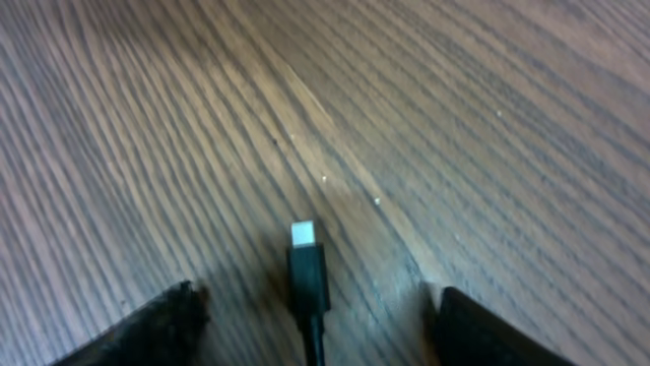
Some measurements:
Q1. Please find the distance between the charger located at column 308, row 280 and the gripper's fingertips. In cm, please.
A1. 0.7 cm

